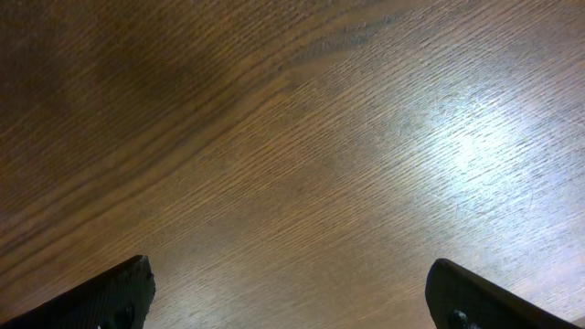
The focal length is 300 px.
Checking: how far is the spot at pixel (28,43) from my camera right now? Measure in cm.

around 14.8 centimetres

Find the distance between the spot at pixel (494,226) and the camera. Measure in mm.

around 203 millimetres

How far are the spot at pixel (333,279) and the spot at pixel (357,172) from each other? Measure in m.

around 0.086 metres

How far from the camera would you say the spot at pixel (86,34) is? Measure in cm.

around 14.7 centimetres

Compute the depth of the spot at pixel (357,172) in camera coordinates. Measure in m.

around 0.182 metres

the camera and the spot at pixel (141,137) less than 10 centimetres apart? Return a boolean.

false

